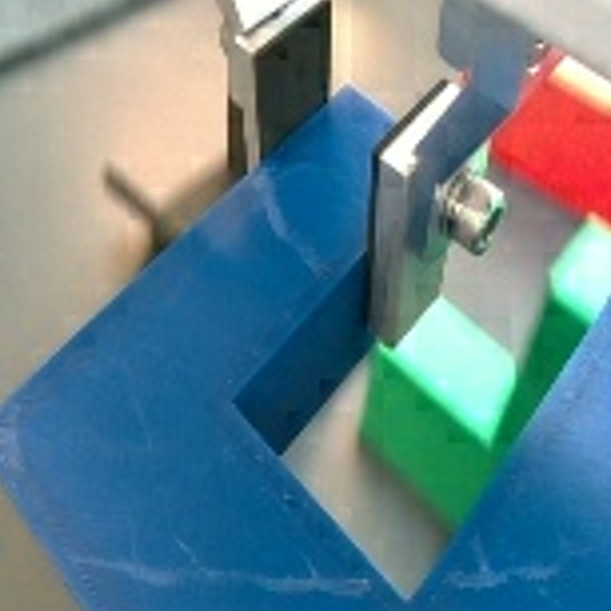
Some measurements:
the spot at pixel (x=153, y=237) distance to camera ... 323mm
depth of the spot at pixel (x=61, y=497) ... 109mm
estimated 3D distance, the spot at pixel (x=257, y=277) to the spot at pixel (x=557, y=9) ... 76mm
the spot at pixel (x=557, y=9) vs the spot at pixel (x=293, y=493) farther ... The spot at pixel (x=293, y=493)
